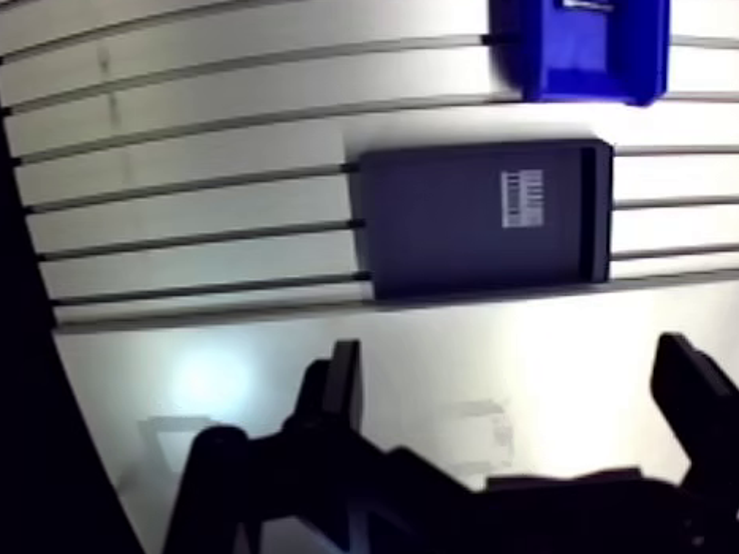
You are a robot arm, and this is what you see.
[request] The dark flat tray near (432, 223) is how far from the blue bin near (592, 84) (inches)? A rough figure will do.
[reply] The straight-line distance between the blue bin and the dark flat tray is 7 inches.
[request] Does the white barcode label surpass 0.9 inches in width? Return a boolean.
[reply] True
